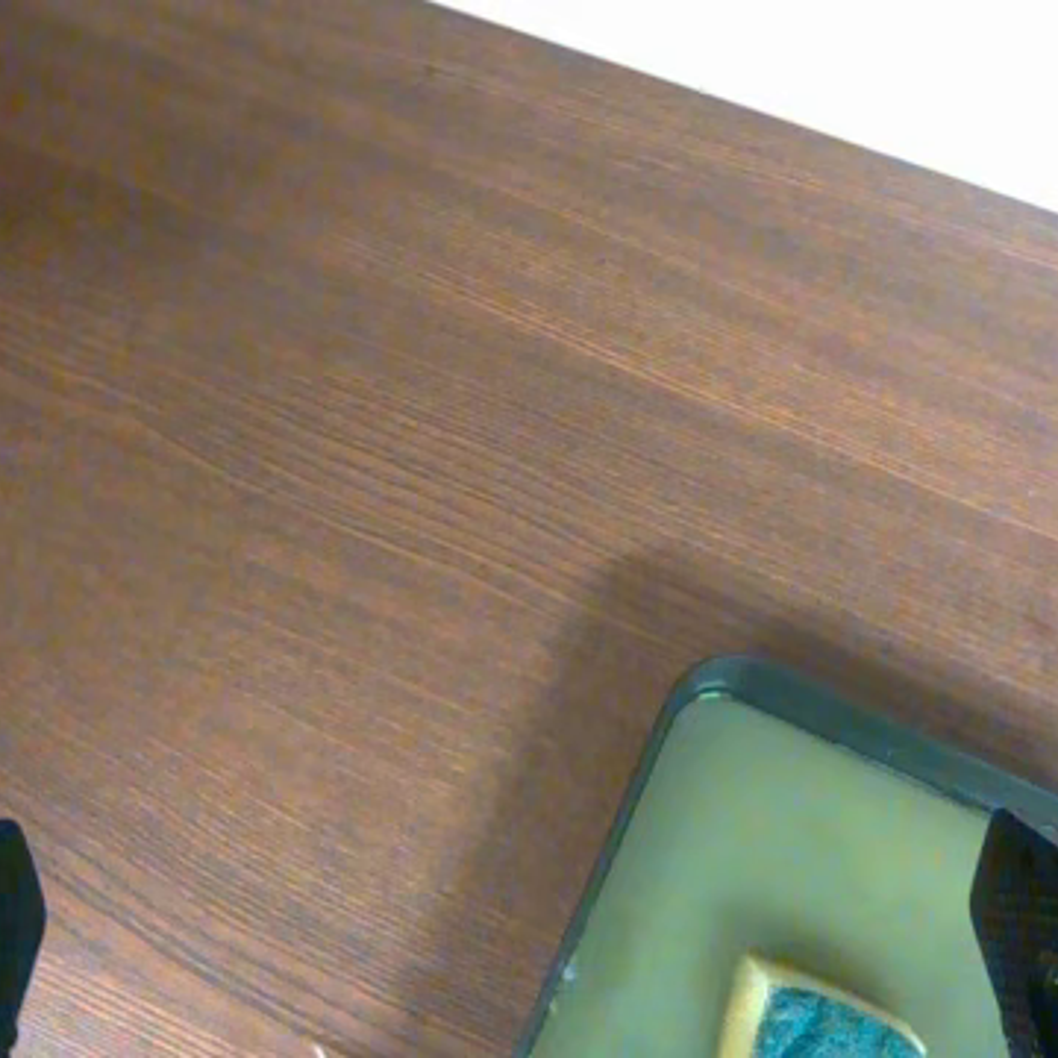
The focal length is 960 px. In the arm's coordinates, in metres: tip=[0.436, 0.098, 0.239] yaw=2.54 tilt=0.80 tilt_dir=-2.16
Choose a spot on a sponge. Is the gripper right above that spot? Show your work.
Sponge: at (841, 1018)
Going straight down, the gripper lands at: (515, 870)
Offset right in the image ~ 0.103 m
Offset up in the image ~ -0.044 m
Image right, in the arm's axes = (cos(yaw), sin(yaw)) = (cos(2.54), sin(2.54)) = (-0.824, 0.566)
Image up, in the arm's axes = (-sin(yaw), cos(yaw)) = (-0.566, -0.824)
Move = offset right * image right + offset up * image up = 0.103 * (-0.824, 0.566) + (-0.044) * (-0.566, -0.824) = (-0.060, 0.095) m
Target = tip + move = (0.436, 0.098) + (-0.060, 0.095) = (0.376, 0.193) m
Length of the move = sqrt((-0.060)**2 + 0.095**2) = 0.112 m
Lined up (within 0.02 m)? 0.112 >= 0.02, so no
